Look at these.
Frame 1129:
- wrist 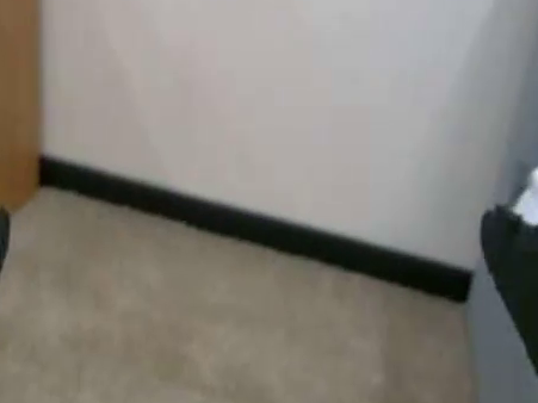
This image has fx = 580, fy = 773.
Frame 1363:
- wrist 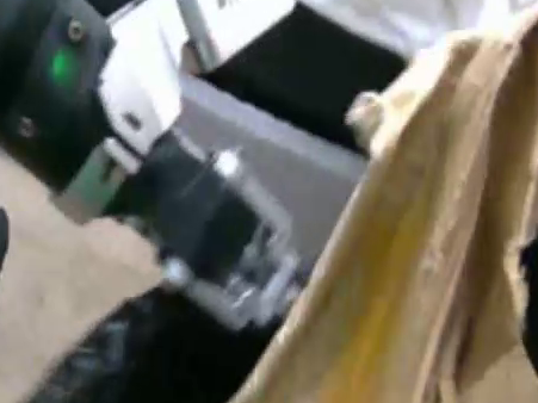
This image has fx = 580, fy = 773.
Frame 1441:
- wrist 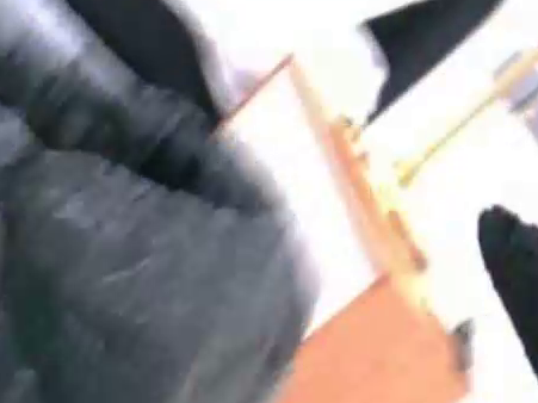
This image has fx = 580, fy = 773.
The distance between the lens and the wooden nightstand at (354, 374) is eighty-three centimetres.
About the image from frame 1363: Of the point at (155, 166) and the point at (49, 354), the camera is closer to the point at (155, 166).
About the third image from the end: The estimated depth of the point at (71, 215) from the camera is one hundred six centimetres.
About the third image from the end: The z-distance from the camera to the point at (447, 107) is ninety-eight centimetres.
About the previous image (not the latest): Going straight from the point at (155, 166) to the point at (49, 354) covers forty-nine centimetres.
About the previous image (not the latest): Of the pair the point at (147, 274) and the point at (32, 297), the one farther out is the point at (147, 274).
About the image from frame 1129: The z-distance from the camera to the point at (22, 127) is one hundred three centimetres.
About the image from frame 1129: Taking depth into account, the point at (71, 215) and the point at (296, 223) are forty-two centimetres apart.
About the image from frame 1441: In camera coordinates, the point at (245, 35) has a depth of one hundred five centimetres.
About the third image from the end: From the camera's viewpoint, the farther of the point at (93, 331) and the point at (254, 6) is the point at (254, 6).
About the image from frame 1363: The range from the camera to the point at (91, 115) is nineteen centimetres.
